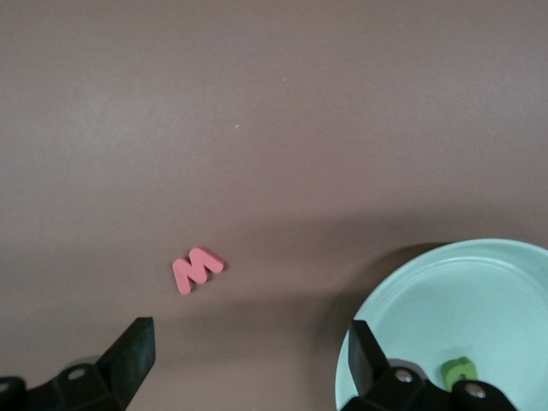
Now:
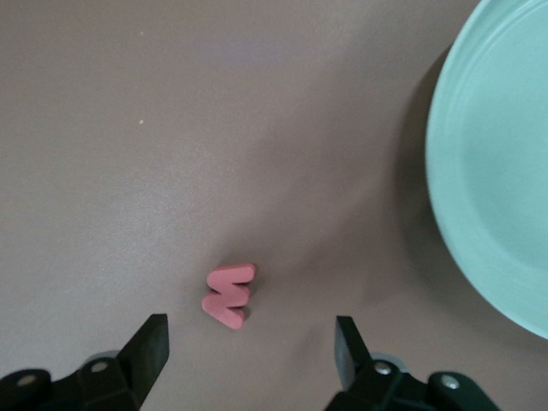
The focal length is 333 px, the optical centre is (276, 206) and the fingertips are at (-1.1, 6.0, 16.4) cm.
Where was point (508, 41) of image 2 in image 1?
[464, 268]
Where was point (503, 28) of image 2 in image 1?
[467, 259]
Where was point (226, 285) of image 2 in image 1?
[199, 263]
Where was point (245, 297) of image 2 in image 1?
[203, 279]
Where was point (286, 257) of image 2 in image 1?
[243, 277]
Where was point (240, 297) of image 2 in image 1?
[200, 276]
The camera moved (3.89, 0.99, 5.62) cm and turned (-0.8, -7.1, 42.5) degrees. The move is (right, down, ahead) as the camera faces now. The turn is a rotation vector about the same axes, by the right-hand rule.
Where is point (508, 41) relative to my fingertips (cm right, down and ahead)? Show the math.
Same point in image 1: (464, 268)
Lens distortion: small
Without the rotation = (464, 268) rotated by (0.8, 7.1, -42.5) degrees = (510, 98)
Shift in y = 98 - 41 = 57 px
Pixels from centre = 98 - 206 = -108 px
Depth = (focal length · move down - pixels from centre · move ahead) / shift = (333 · 0.99 - (-108) · 5.62) / 57 = (329.67 - (-606.96)) / 57 = 936.63 / 57 = 16.4 cm
Right of the camera ≈ 11.6 cm
Down from the camera ≈ -8.3 cm
From the fingertips = (right, down, depth) - fingertips = (11.6, -8.3, 16.4) - (-1.1, 6.0, 16.4) = (12.7, -14.3, 0.0) cm
If I closed now, would that point be between the fingertips? no
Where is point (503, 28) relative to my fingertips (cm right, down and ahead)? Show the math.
Same point in image 1: (467, 259)
Lens distortion: small
Without the rotation = (467, 259) rotated by (0.8, 7.1, -42.5) degrees = (505, 88)
Shift in y = 88 - 28 = 60 px
Pixels from centre = 88 - 206 = -118 px
Depth = (focal length · move down - pixels from centre · move ahead) / shift = (333 · 0.99 - (-118) · 5.62) / 60 = (329.67 - (-663.16)) / 60 = 992.83 / 60 = 16.5 cm
Right of the camera ≈ 11.4 cm
Down from the camera ≈ -8.9 cm
From the fingertips = (right, down, depth) - fingertips = (11.4, -8.9, 16.5) - (-1.1, 6.0, 16.4) = (12.5, -14.9, 0.1) cm
If I closed now, would that point be between the fingertips? no
